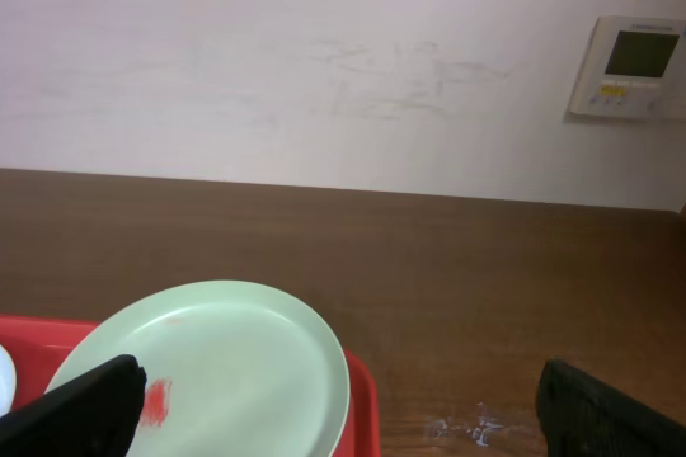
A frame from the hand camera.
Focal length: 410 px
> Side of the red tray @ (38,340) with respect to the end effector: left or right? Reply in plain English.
That's left.
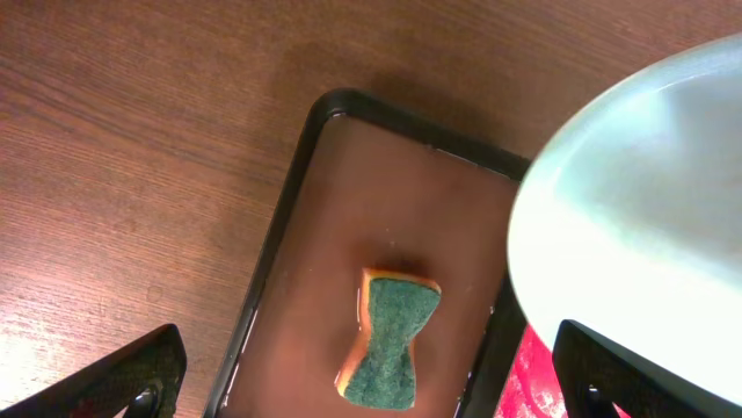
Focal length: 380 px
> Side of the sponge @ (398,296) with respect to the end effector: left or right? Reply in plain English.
That's right.
